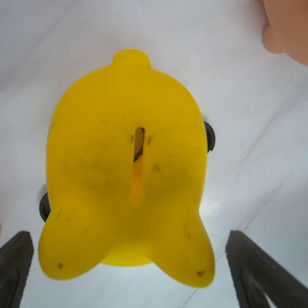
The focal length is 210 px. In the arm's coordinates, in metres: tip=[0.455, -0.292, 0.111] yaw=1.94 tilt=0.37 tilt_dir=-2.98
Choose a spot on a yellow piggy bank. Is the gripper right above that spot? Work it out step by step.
Yellow piggy bank: at (126, 171)
Going straight down, the gripper lands at: (131, 243)
Offset right in the picture ≈ -0.003 m
Offset up in the picture ≈ 0.033 m
Picture right, in the arm's axes = (cos(yaw), sin(yaw)) = (cos(1.94), sin(1.94)) = (-0.361, 0.933)
Picture up, in the arm's axes = (-sin(yaw), cos(yaw)) = (-0.933, -0.361)
Move = offset right × picture right + offset up × picture up = -0.003 × (-0.361, 0.933) + 0.033 × (-0.933, -0.361) = (-0.030, -0.015) m
Target = tip + move = (0.455, -0.292) + (-0.030, -0.015) = (0.425, -0.307) m
Length of the move = √((-0.030)² + (-0.015)²) = 0.034 m
Lined up (within 0.02 m)? 0.034 ≥ 0.02, so no
